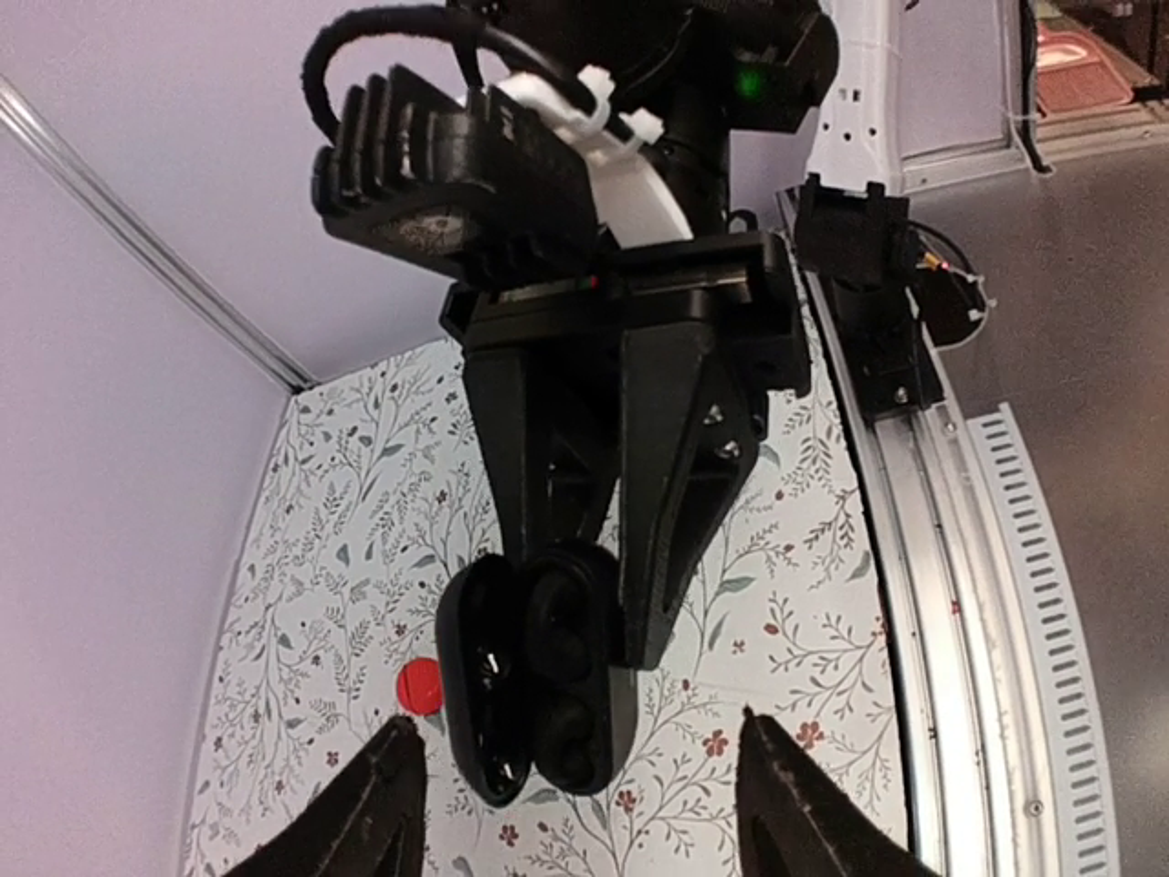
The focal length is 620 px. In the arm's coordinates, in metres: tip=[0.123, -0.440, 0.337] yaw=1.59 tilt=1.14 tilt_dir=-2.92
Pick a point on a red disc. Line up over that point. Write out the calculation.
Red disc: pixel (421, 680)
Going straight down, the gripper lands at: (788, 800)
Error right in the picture ~ -0.280 m
Error up in the picture ~ 0.109 m
Picture right, in the arm's axes = (cos(yaw), sin(yaw)) = (cos(1.59), sin(1.59)) = (-0.019, 1.000)
Picture up, in the arm's axes = (-sin(yaw), cos(yaw)) = (-1.000, -0.019)
Move = error right * picture right + error up * picture up = -0.280 * (-0.019, 1.000) + 0.109 * (-1.000, -0.019) = (-0.104, -0.282) m
Goal = tip + move = (0.123, -0.440) + (-0.104, -0.282) = (0.019, -0.722) m
Length of the move = sqrt((-0.104)**2 + (-0.282)**2) = 0.301 m
Lined up before the move (within 0.02 m)? 0.301 >= 0.02, so no
